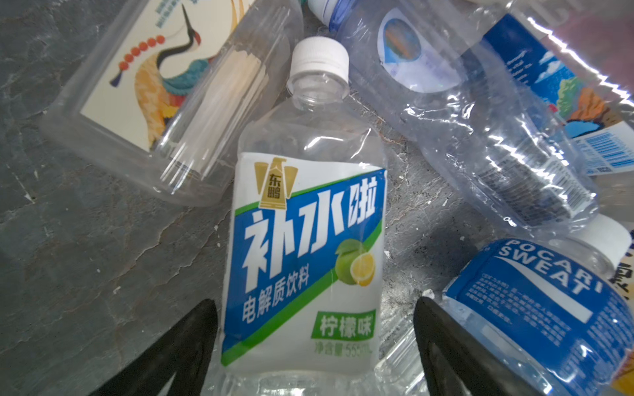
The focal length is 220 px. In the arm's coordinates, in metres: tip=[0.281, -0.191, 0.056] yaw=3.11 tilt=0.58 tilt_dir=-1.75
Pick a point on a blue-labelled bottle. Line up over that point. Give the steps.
Blue-labelled bottle: pixel (535, 309)
Going straight down, the gripper lands at: (315, 315)
Error right in the image ≈ 0.097 m
Error up in the image ≈ 0.001 m
Image right, in the arm's axes = (cos(yaw), sin(yaw)) = (cos(3.11), sin(3.11)) = (-1.000, 0.032)
Image up, in the arm's axes = (-sin(yaw), cos(yaw)) = (-0.032, -1.000)
Move = error right × image right + error up × image up = 0.097 × (-1.000, 0.032) + 0.001 × (-0.032, -1.000) = (-0.097, 0.002) m
New position = tip + move = (0.281, -0.191) + (-0.097, 0.002) = (0.184, -0.189) m
Distance to move = √((-0.097)² + 0.002²) = 0.097 m
Already lined up (within 0.02 m)? 0.097 ≥ 0.02, so no
